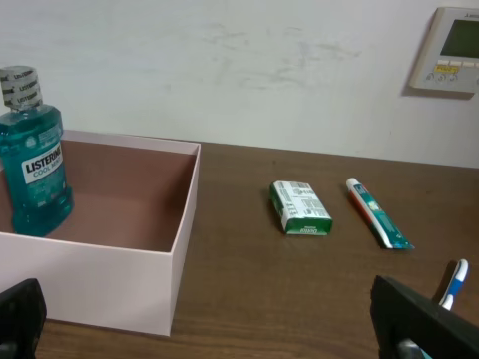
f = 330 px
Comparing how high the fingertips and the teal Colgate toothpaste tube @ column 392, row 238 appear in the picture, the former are lower.
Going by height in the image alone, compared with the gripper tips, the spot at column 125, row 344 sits lower.
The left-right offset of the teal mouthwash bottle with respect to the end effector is 0.159 metres left.
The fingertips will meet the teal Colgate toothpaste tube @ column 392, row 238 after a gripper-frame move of 0.232 metres right, 0.157 metres down and 0.254 metres forward.
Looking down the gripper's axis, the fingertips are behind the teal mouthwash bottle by 0.212 metres.
